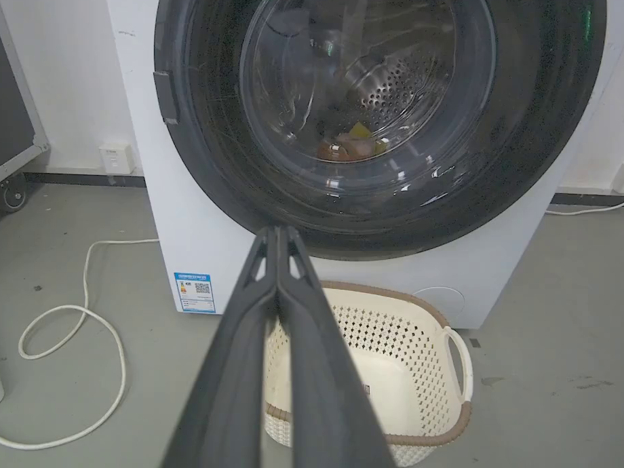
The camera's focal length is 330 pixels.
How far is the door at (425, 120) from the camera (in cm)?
38.7
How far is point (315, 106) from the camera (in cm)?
46.4
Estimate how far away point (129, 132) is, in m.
1.06
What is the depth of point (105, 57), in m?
0.94
